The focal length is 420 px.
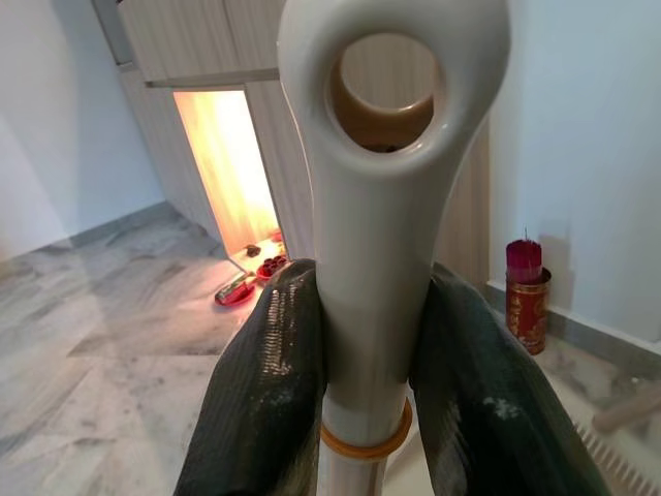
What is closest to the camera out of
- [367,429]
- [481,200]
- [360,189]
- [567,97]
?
[360,189]

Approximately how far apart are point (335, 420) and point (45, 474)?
123.7 centimetres

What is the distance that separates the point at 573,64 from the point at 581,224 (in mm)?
329

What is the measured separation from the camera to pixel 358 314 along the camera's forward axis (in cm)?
7.3

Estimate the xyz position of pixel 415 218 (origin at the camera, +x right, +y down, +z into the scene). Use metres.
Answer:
(0.012, -0.004, 0.063)

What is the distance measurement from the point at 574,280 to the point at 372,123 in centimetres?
107.0

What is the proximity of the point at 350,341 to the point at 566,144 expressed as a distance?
955mm

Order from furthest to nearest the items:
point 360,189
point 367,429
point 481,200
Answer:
point 481,200, point 367,429, point 360,189

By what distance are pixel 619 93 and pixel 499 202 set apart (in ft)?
1.14

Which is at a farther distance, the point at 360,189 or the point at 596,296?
the point at 596,296

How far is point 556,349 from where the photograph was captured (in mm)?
1047

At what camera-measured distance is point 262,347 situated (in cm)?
6.2

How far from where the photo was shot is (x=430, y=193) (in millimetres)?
62

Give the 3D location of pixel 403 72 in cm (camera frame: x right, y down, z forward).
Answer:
(13.1, -33.3, 80.8)

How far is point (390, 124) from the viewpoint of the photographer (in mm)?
70

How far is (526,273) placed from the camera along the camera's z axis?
37.12 inches

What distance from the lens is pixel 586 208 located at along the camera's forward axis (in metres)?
0.89

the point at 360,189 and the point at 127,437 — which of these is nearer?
the point at 360,189

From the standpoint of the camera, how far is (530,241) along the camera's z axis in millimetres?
959

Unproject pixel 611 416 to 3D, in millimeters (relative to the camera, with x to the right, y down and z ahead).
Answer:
(573, 353, 869)

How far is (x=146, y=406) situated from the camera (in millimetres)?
1127

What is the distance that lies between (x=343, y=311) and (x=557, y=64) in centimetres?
95.2
